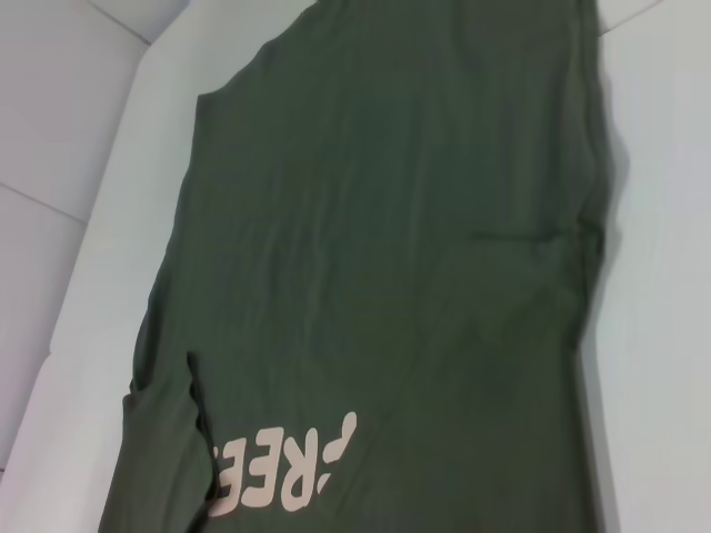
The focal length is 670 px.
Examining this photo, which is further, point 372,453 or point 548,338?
point 372,453

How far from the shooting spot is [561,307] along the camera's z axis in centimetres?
33.0

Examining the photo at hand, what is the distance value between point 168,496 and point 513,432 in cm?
32.7

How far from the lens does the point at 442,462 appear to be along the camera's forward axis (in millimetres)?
348

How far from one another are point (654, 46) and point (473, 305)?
16.9 centimetres

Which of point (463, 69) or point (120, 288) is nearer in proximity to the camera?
point (463, 69)

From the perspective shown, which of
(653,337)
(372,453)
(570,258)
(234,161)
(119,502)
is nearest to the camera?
(653,337)

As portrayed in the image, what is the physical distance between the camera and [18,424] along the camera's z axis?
3.030ft

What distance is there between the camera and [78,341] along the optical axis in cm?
86.7

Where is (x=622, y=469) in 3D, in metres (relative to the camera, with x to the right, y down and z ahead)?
(0.108, 0.083, 0.281)

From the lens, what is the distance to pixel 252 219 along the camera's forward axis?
2.069ft

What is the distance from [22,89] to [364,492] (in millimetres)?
956

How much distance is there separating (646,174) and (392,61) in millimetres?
280

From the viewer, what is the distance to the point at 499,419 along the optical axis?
33.1 centimetres

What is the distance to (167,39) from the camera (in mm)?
1157

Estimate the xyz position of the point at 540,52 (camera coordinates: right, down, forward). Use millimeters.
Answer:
(111, -135, 423)

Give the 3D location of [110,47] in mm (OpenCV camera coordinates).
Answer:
(-442, -390, 1194)

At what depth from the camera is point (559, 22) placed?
422mm

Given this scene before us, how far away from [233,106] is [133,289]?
9.65 inches

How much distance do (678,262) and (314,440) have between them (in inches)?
9.56

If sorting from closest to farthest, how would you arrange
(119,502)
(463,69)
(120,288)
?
(463,69)
(119,502)
(120,288)

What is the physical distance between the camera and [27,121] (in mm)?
1054

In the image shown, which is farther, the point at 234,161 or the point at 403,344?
the point at 234,161
